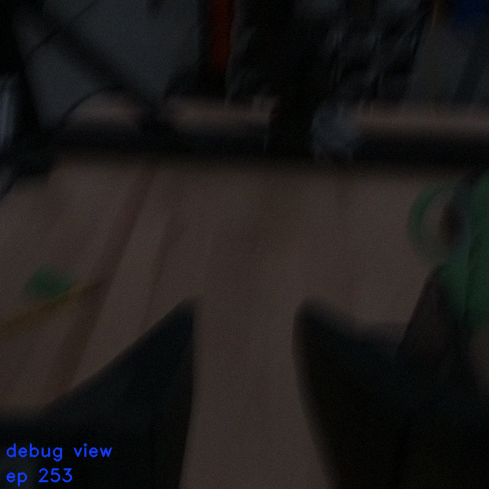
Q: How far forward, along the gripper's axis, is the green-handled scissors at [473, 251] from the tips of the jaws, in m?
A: 0.166 m along the approach axis.
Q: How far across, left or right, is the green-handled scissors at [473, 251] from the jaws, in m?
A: Looks like 0.163 m right.
